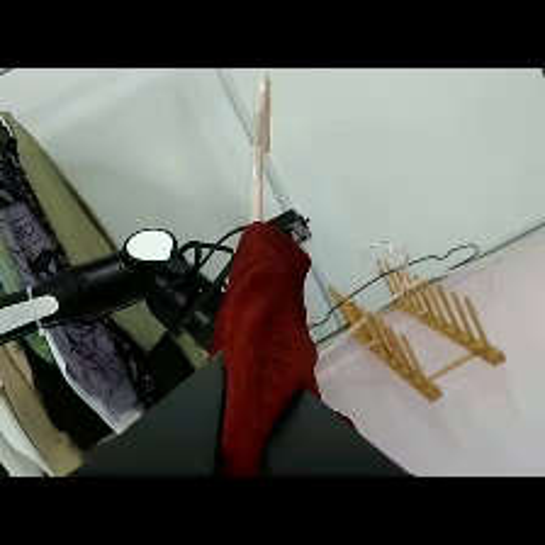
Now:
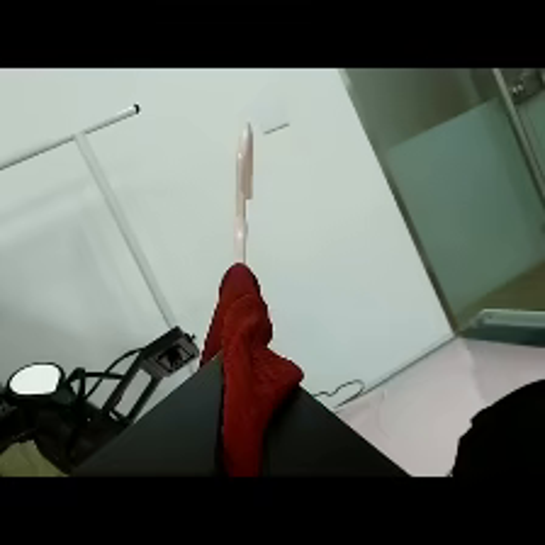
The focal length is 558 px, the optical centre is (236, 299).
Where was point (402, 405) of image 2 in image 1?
[523, 270]
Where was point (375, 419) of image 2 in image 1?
[490, 284]
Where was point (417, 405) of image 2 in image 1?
[540, 270]
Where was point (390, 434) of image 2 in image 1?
[506, 299]
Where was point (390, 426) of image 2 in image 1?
[507, 292]
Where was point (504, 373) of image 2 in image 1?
out of view
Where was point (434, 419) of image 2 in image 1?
out of view
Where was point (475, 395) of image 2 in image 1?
out of view
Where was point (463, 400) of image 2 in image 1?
out of view
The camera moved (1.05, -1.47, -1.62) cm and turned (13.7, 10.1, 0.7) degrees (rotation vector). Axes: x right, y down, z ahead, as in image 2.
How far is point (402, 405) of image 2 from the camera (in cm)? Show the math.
Same point in image 1: (523, 270)
Lens distortion: small
Corrected for the turn = (523, 270) rotated by (-13.7, -10.1, -0.7) degrees = (411, 400)
Parallax in x = 411 − 402 = 9 px, too small to triangulate
Depth by eye ≈ 113.4 cm
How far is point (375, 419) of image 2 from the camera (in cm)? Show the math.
Same point in image 1: (490, 284)
Lens distortion: small
Corrected for the turn = (490, 284) rotated by (-13.7, -10.1, -0.7) degrees = (383, 414)
Parallax in x = 383 − 375 = 8 px, too small to triangulate
Depth by eye ≈ 112.6 cm
